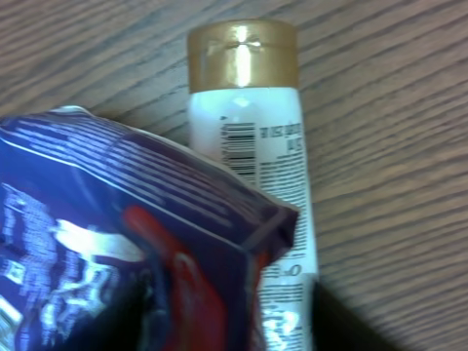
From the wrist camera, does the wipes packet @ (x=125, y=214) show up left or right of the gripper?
left
